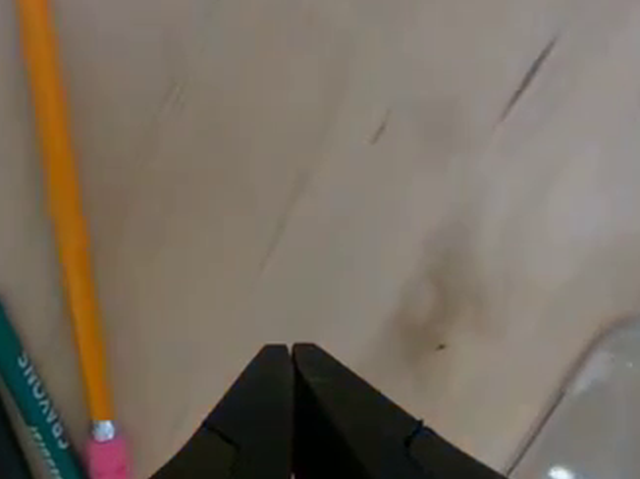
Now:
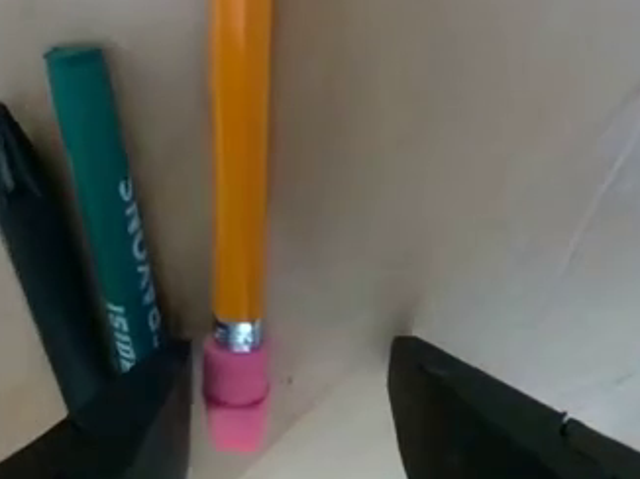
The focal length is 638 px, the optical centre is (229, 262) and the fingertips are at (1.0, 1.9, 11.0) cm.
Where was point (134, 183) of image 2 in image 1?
[28, 357]
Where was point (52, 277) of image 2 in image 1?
out of view
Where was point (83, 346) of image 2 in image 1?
[14, 458]
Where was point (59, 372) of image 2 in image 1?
out of view
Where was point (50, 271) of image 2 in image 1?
out of view
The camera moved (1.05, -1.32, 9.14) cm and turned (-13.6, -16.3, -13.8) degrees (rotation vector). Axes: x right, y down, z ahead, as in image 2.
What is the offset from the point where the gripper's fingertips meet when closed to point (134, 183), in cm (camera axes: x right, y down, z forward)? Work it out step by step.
Match in image 1: (28, 357)
Lens distortion: small
Without the rotation = (28, 357) rotated by (13.6, 16.3, 13.8) degrees = (217, 177)
Shift in x = 217 - 134 = 83 px
Pixels from centre = 217 - 229 = -12 px
Depth = (focal length * move right - pixels from centre * move ahead) / shift = (638 * 1.05 - (-12) * 9.14) / 83 = (669.9 - (-109.68)) / 83 = 779.58 / 83 = 9.4 cm
Right of the camera = (x - centre x) * depth / focal length = (134 - 229) * 9.4 / 638 = -1.4 cm
Down from the camera = (y - centre y) * depth / focal length = (183 - 262) * 9.4 / 638 = -1.2 cm
Offset = (right, down, depth) - fingertips = (-1.4, -1.2, 9.4) - (1.0, 1.9, 11.0) = (-2.4, -3.1, -1.6) cm
If I closed now, would that point be between the fingertips? no
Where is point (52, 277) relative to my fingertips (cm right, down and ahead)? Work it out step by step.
Match in image 1: out of view, so can't triangulate
Depth ≈ 9.9 cm
Right of the camera = (x - centre x) * depth / focal length = (52 - 229) * 9.9 / 638 = -2.7 cm
Down from the camera = (y - centre y) * depth / focal length = (277 - 262) * 9.9 / 638 = 0.2 cm
Offset = (right, down, depth) - fingertips = (-2.7, 0.2, 9.9) - (1.0, 1.9, 11.0) = (-3.7, -1.7, -1.1) cm
If I closed now, would that point be between the fingertips? no
